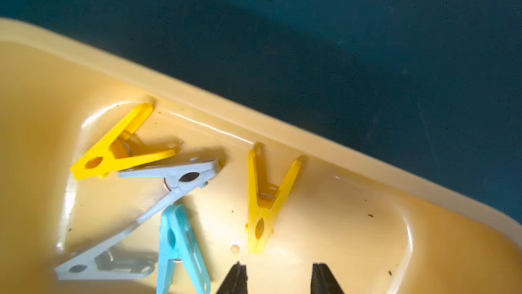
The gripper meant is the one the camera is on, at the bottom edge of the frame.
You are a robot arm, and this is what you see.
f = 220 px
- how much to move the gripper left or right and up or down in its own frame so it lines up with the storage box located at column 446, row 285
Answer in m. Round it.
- Right by 0.09 m, down by 0.03 m
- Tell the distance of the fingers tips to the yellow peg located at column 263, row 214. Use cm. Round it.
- 4 cm
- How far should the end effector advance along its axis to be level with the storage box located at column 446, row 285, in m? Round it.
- 0.02 m
